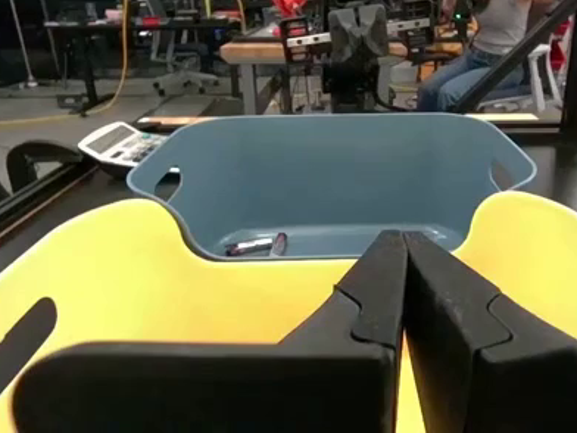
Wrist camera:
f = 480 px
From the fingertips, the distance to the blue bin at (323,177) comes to 41.9 cm.
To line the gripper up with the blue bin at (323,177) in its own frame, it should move 5.1 cm left and 12.9 cm down.
